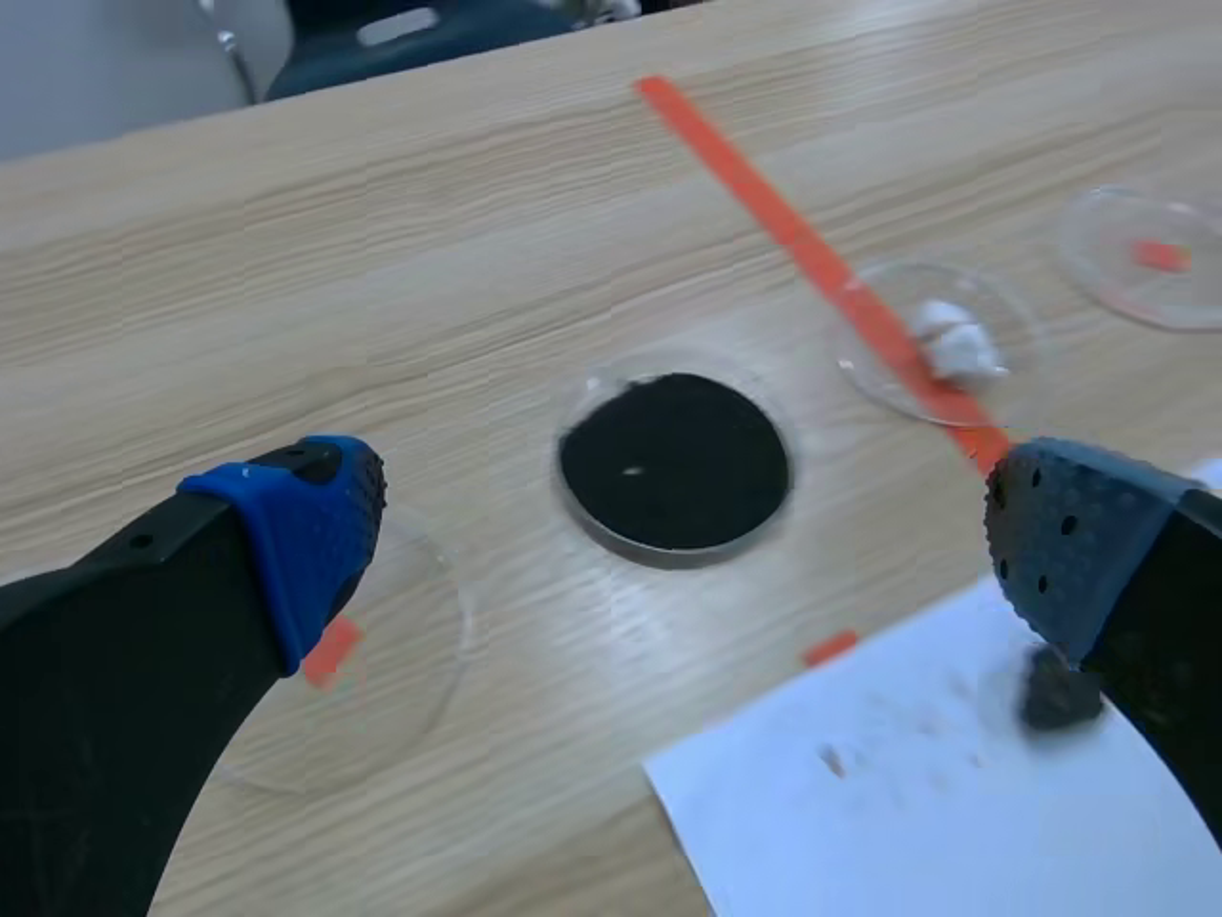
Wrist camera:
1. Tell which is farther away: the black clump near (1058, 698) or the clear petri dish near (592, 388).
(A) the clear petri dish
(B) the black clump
A
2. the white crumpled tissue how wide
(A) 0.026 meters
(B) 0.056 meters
A
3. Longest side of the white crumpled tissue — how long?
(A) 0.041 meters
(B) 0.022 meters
A
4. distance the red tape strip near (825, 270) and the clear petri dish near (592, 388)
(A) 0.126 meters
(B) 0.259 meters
A
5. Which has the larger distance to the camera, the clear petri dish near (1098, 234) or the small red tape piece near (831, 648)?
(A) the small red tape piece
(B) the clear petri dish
B
